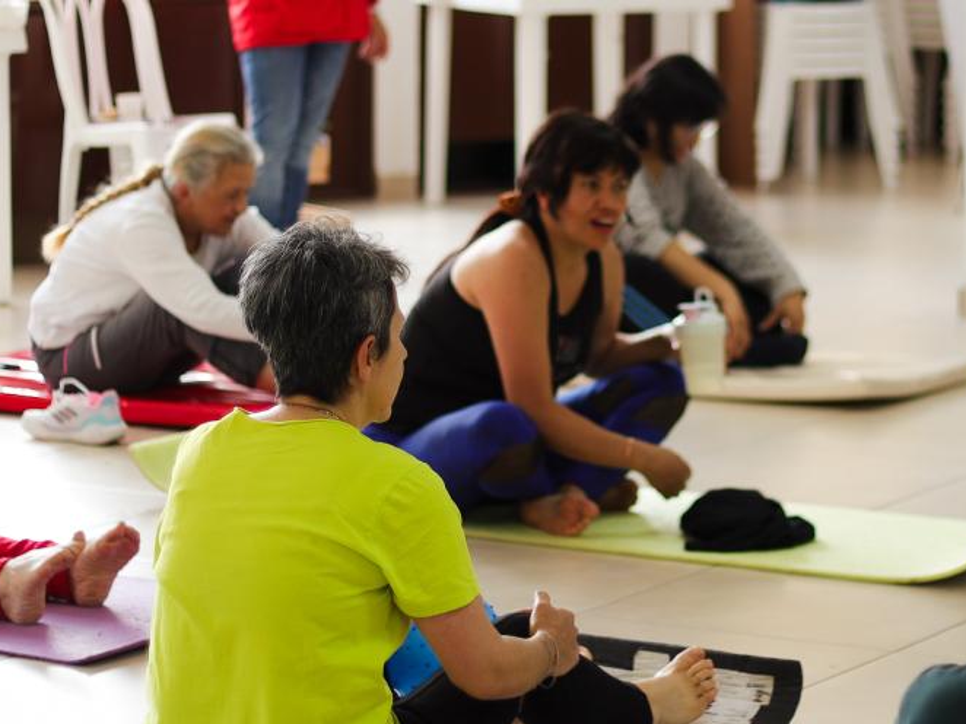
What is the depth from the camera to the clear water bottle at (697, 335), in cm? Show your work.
Edge pixels: (696, 292), (717, 385)
Actual size parallel to the image plane: about 23.1 cm
Size in the image = sqrt((717 - 696)^2 + (385 - 292)^2) = 95 px
Focal length: about 2740 px
Distance = focal length * actual size / size in the image = 2740 * 23.1 / 95 = 666.3 cm
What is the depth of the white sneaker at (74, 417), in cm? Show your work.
Edge pixels: (21, 416), (128, 425)
Actual size parallel to the image plane: about 23.9 cm
Size in the image = sqrt((128 - 21)^2 + (425 - 416)^2) = 107 px
Distance = focal length * actual size / size in the image = 2740 * 23.9 / 107 = 612.0 cm
